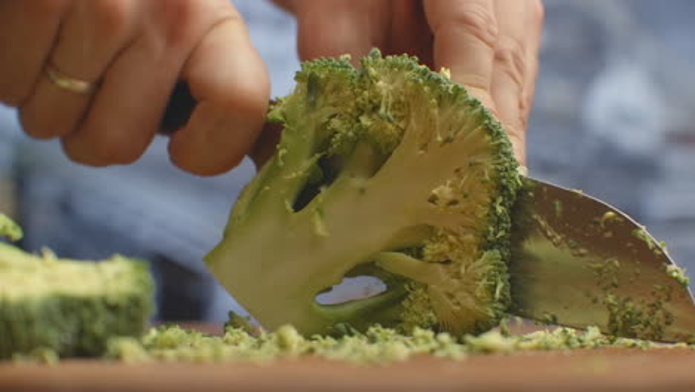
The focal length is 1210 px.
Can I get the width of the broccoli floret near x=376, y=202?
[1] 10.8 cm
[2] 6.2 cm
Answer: 1
